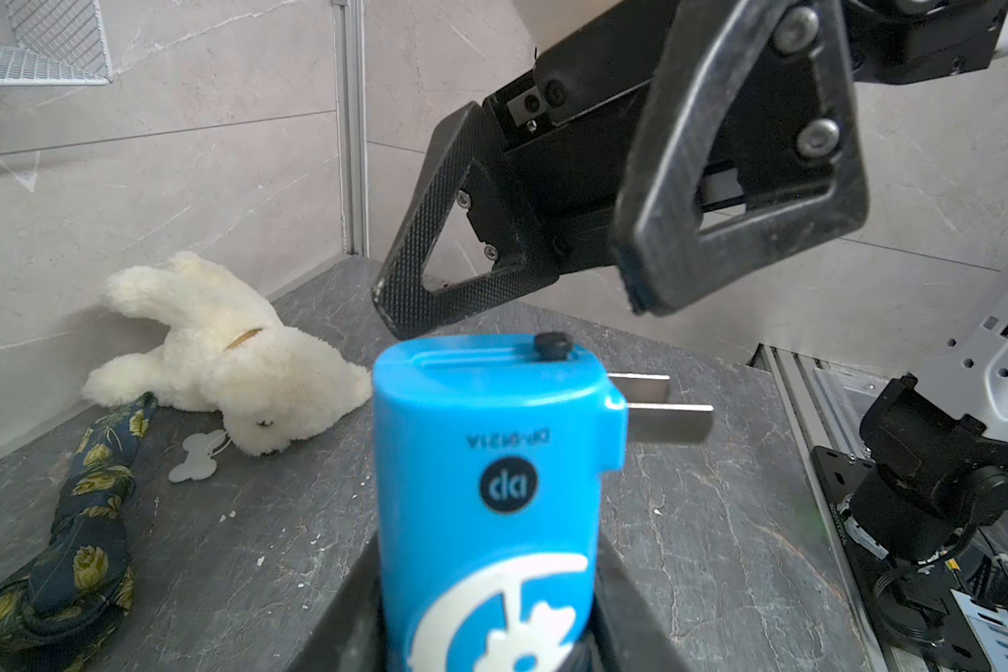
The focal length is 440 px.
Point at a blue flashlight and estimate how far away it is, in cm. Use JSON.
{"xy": [486, 487], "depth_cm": 6.0}
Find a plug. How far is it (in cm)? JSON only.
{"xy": [663, 406], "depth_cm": 9.1}
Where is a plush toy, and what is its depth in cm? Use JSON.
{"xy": [214, 351], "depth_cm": 40.0}
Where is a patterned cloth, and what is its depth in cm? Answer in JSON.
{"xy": [72, 540], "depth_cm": 29.4}
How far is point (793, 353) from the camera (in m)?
0.700
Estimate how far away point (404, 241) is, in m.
0.135
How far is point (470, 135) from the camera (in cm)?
14.6
